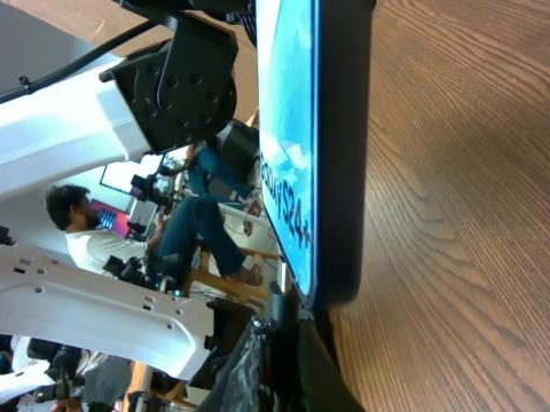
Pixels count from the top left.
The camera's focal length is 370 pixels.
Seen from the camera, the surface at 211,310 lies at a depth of 387 millimetres.
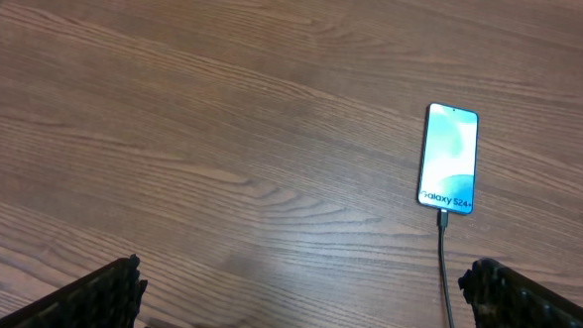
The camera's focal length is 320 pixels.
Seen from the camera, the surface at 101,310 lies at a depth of 89 millimetres.
